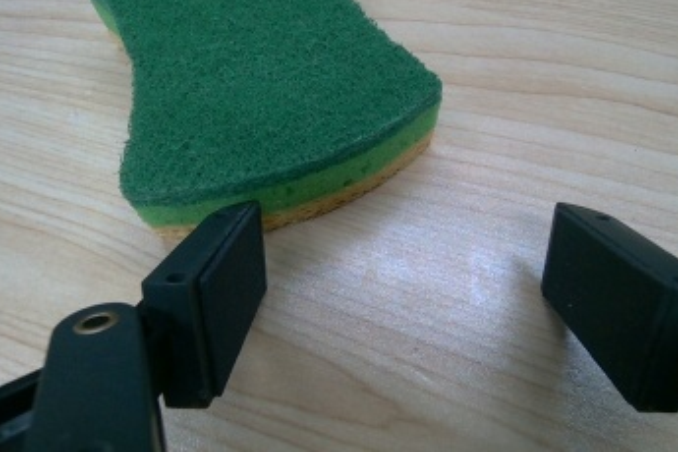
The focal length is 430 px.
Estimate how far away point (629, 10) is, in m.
0.158
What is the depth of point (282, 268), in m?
0.109
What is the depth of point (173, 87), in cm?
10.2
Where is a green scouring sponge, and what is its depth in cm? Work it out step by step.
Location: (287, 103)
Endpoints: (134, 107), (437, 107)
Size in the image = 437 - 134 = 303 px
Physical size ≈ 7.2 cm
Distance = focal length * physical size / size in the image = 430 * 7.2 / 303 = 10.2 cm
